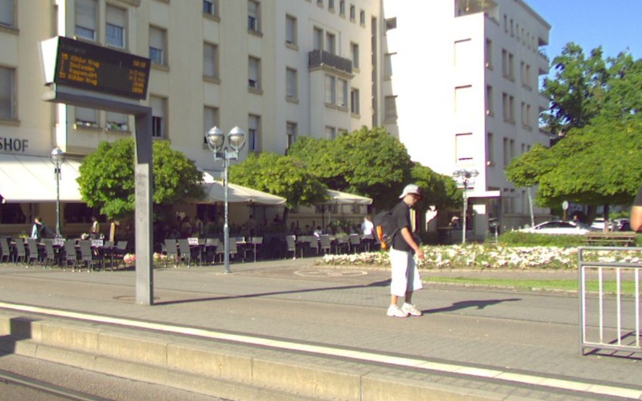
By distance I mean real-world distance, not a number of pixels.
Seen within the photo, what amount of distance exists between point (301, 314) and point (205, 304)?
169 centimetres

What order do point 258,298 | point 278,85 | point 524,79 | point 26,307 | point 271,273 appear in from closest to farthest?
point 26,307 → point 258,298 → point 271,273 → point 278,85 → point 524,79

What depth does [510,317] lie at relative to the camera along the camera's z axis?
350 inches

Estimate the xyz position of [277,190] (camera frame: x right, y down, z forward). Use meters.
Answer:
(-1.85, -0.38, 26.88)

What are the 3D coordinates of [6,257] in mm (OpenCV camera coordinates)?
(-9894, 1748, 19051)

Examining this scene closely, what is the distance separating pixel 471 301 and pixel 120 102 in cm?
657

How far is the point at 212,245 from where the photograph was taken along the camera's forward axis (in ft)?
66.7

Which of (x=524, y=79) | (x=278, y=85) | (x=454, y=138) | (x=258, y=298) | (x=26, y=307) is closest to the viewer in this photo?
(x=26, y=307)

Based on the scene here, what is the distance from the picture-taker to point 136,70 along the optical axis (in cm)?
880

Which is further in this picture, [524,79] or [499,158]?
[524,79]

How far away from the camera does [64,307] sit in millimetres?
8501

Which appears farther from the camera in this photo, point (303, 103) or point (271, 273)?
point (303, 103)

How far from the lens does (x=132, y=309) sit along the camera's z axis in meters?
8.56

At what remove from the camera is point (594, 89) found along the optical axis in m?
74.9

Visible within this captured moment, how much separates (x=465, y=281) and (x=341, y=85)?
31.3 metres

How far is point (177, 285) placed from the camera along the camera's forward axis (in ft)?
43.9

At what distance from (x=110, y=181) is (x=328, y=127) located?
24679mm

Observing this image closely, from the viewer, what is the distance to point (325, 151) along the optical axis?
3499 cm

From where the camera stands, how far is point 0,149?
2278 centimetres

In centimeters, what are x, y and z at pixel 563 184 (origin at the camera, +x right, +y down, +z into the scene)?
(1092, -70, 3256)

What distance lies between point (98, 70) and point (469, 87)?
42.7 meters

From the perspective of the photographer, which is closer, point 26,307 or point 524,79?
point 26,307

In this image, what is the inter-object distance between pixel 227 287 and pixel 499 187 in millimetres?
39755
